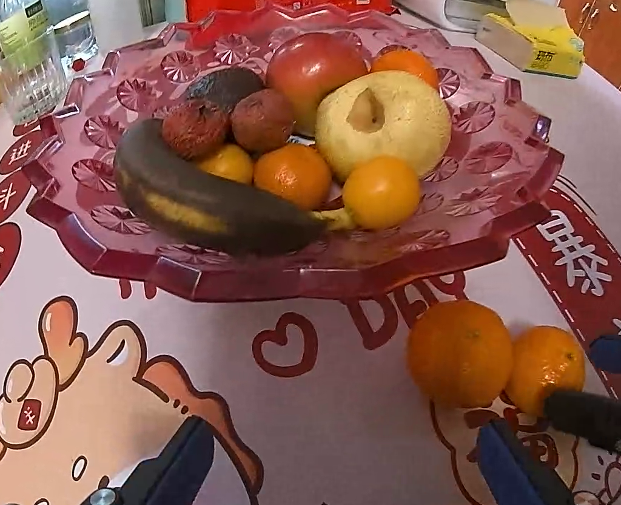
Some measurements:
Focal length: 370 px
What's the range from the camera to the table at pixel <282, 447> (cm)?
13.4
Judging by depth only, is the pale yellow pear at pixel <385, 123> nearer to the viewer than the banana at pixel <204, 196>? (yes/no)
no
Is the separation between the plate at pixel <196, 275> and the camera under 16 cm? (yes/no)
yes
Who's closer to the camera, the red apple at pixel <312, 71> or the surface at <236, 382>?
surface at <236, 382>
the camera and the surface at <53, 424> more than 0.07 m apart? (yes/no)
yes
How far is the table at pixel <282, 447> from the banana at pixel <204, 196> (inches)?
4.0
